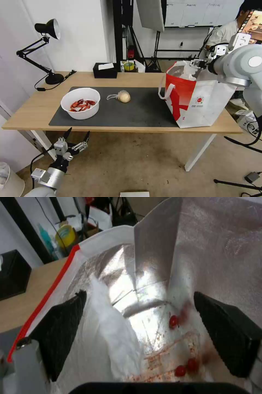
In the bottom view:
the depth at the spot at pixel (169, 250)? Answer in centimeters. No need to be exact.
The spot at pixel (169, 250) sits about 33 centimeters away.
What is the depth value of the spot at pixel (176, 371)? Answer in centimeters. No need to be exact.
Roughly 36 centimeters from the viewpoint.
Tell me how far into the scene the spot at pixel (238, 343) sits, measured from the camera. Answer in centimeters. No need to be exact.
8 centimeters.
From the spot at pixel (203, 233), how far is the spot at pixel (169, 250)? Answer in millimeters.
Close to 87 millimeters.
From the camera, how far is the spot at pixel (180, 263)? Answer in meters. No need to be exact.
Approximately 0.34 meters.
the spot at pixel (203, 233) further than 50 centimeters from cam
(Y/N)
N
